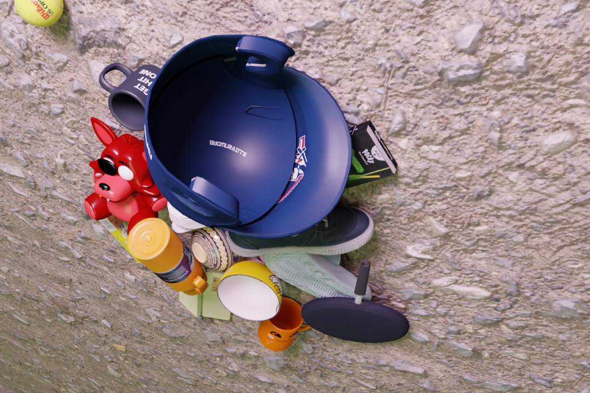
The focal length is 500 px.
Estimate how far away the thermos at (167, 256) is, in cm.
92.3
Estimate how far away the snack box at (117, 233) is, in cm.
108.1
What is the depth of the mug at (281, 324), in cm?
105.2
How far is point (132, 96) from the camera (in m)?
0.725
